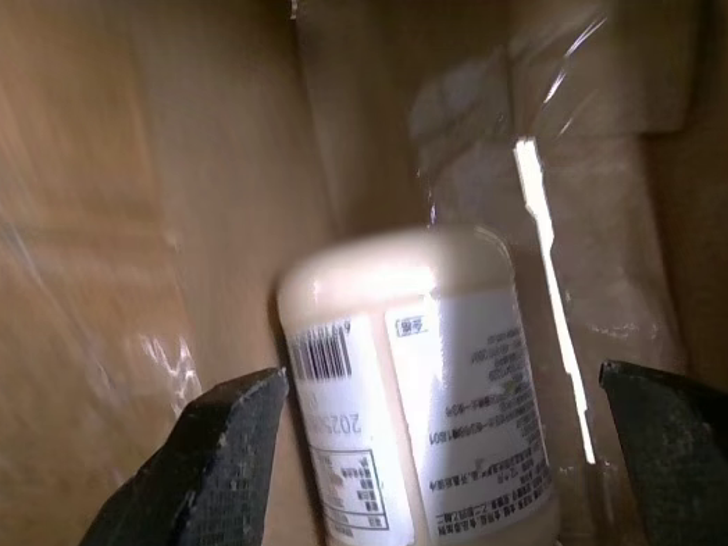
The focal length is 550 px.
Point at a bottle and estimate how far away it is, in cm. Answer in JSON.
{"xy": [431, 446], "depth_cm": 11.0}
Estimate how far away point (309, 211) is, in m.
0.15
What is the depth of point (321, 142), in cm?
16.1
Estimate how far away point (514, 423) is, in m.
0.12
